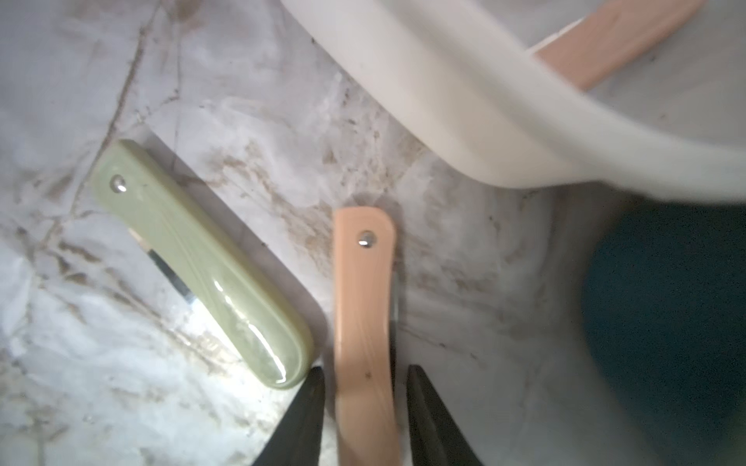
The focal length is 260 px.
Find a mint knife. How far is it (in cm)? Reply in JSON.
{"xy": [208, 269], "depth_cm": 9.0}
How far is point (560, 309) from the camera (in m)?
0.098
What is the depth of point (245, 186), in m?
0.098
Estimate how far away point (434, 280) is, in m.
0.098
